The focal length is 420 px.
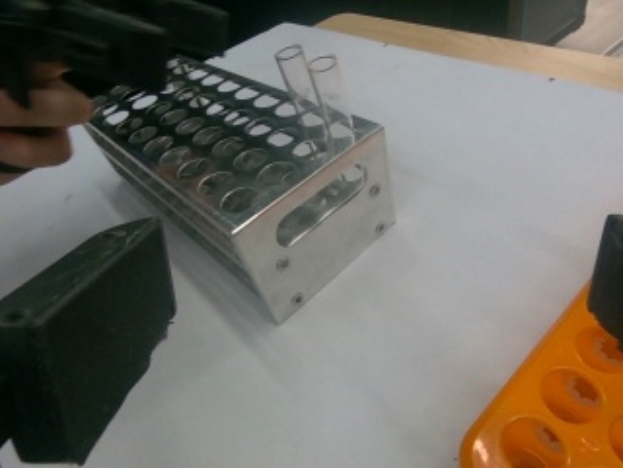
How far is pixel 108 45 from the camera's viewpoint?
16.7 centimetres

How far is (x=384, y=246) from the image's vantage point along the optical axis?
0.865 ft

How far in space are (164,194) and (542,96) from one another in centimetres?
30.5

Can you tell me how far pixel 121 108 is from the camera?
32.3cm

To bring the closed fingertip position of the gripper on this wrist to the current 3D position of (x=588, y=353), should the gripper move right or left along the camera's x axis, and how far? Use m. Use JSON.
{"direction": "right", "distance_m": 0.078}

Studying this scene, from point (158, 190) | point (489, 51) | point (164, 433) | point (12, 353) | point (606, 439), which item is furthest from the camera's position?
point (489, 51)

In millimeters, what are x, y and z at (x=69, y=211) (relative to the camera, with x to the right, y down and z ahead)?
(-205, -19, 378)

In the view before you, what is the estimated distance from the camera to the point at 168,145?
26.4 cm

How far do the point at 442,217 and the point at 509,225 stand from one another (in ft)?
0.134

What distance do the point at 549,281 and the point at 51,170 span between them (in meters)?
0.449

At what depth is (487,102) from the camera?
0.350 metres

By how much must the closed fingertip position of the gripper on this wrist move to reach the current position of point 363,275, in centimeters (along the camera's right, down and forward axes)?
(1.2, 1.8, 14.0)

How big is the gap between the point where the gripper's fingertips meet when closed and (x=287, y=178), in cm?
11.1

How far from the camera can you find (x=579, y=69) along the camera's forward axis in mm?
391

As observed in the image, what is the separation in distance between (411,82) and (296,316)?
27.4 centimetres

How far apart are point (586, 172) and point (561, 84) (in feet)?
0.395

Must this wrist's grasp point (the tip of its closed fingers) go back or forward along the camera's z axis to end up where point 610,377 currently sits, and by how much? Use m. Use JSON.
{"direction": "forward", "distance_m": 0.020}

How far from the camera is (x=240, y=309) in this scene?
0.842ft

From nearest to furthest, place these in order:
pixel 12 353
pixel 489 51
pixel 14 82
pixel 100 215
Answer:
pixel 12 353, pixel 14 82, pixel 100 215, pixel 489 51

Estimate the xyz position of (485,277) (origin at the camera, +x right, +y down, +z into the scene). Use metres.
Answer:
(0.098, 0.024, 0.229)

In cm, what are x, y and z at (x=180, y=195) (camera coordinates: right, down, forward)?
(-6.8, -2.0, 22.8)

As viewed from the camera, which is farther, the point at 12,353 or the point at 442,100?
the point at 442,100

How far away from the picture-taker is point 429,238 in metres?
0.259

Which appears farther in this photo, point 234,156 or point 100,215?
point 100,215

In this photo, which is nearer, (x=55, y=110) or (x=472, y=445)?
(x=472, y=445)

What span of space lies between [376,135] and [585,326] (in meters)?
0.136

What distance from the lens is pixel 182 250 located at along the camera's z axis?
0.307 metres
